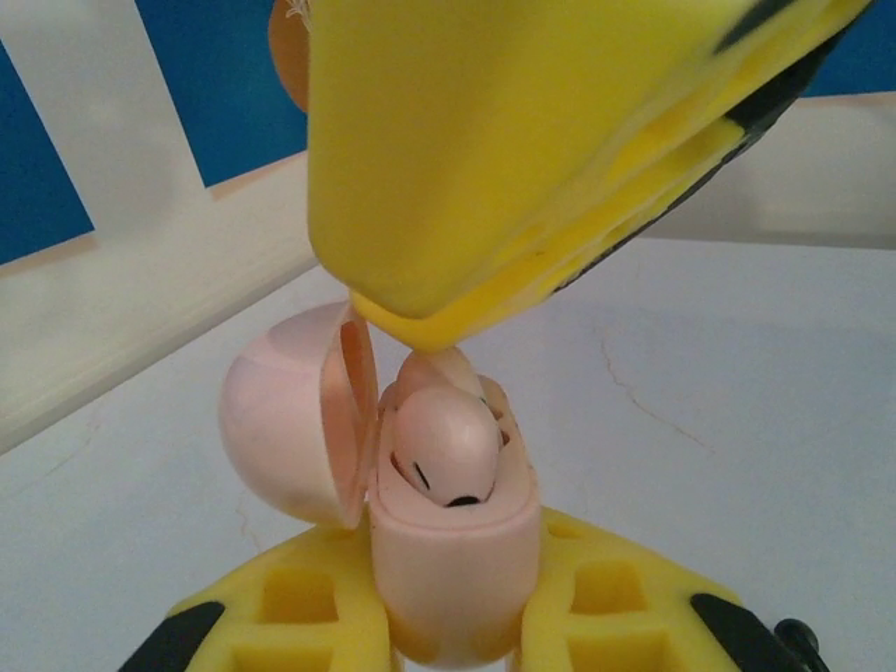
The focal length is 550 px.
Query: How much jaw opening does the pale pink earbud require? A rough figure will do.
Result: 12 millimeters
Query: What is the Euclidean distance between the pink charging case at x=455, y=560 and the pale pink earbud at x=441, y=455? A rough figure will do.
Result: 11 millimeters
